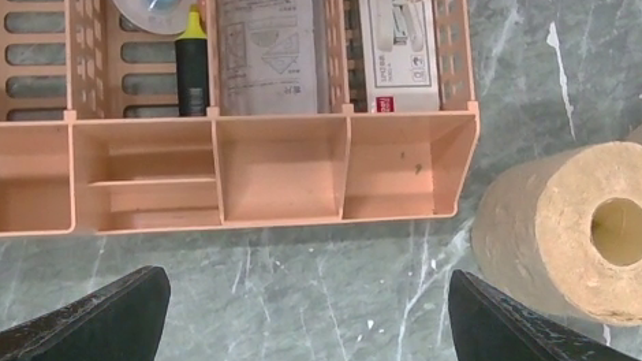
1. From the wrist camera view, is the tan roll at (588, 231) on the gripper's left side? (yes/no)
no
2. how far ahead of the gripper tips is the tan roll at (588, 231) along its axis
0.12 meters
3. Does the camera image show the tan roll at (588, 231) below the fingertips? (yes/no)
no
